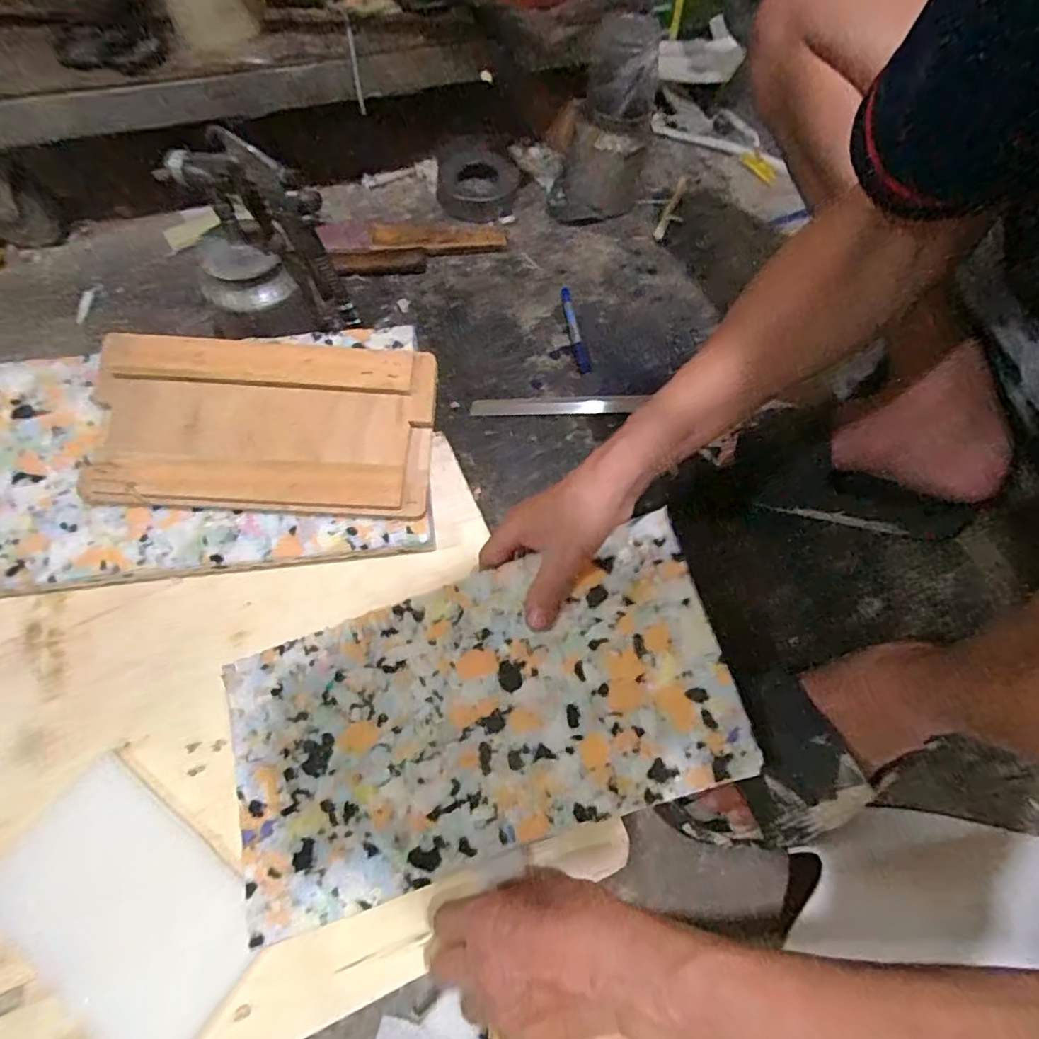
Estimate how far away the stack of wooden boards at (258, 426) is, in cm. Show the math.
Opposite edges: (102, 419), (432, 438)
Physical size ≈ 28.8 cm
Size in pixels = sqrt((432 - 102)^2 + (438 - 419)^2) = 331 px
Focal length ≈ 570 px
Distance = focal length * physical size / size in pixels = 570 * 28.8 / 331 = 49.6 cm
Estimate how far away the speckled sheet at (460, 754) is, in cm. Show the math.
Opposite edges: (238, 815), (719, 645)
Physical size ≈ 35.7 cm
Size in pixels = sqrt((719 - 238)^2 + (815 - 645)^2) = 510 px
Distance = focal length * physical size / size in pixels = 570 * 35.7 / 510 = 39.9 cm
